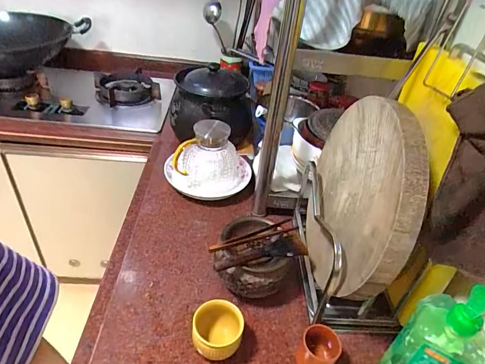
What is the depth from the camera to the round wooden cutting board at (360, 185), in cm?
57.6
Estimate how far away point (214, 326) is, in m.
0.54
